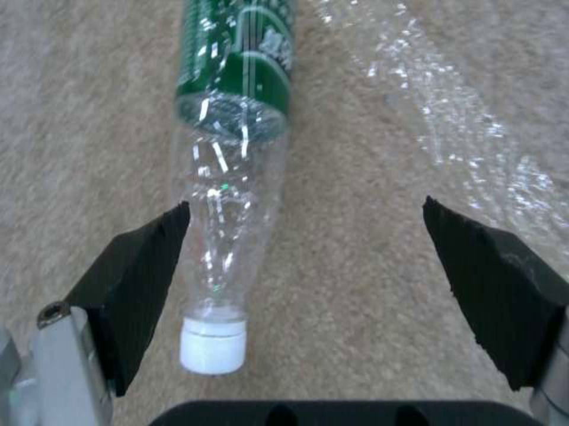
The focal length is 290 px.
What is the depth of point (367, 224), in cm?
17.4
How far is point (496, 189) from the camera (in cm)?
17.0
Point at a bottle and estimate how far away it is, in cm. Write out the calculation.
Position in the image: (232, 178)
Edges: (171, 182), (281, 189)
Span in the image = sqrt((281 - 171)**2 + (189 - 182)**2) = 110 px
Real span ~ 5.5 cm
Distance from the camera = focal length * real span / span in the image = 290 * 5.5 / 110 = 14.5 cm
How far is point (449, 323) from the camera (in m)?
0.16
